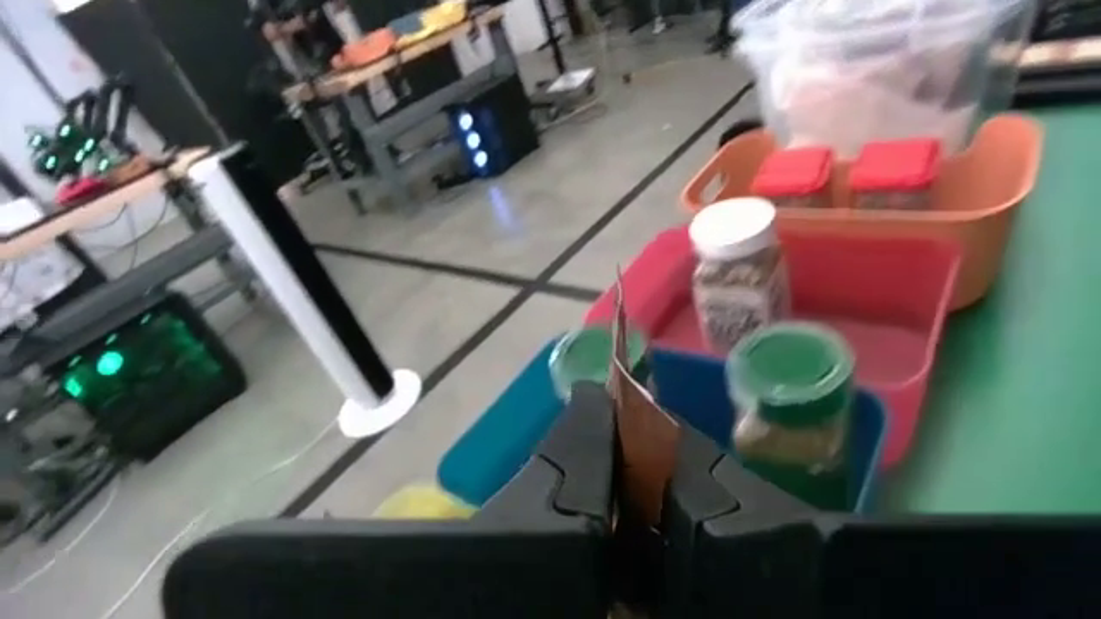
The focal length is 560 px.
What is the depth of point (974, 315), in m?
0.342
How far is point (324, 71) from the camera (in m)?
3.362
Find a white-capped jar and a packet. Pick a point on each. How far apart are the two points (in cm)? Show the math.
White-capped jar: pixel (737, 272), depth ~ 30.7 cm
Packet: pixel (642, 451), depth ~ 7.8 cm
Difference across the image ~ 9.7 cm
Depth difference = 30.7 - 7.8 = 22.9 cm
Distance = sqrt(difference across the image**2 + depth difference**2) = sqrt(9.7**2 + 22.9**2) = 24.9 cm
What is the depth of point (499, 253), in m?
2.679
